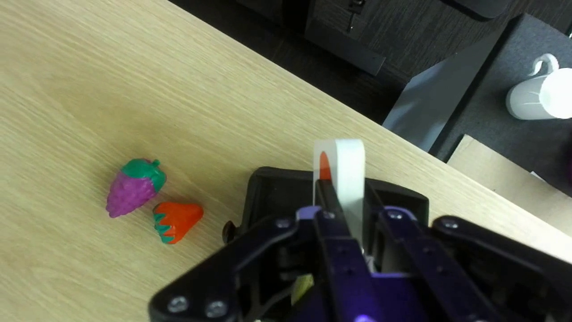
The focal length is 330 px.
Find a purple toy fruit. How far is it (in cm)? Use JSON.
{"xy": [133, 188], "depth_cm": 32.5}
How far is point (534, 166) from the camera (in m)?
0.591
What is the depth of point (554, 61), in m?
0.498
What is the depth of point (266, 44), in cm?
116.2
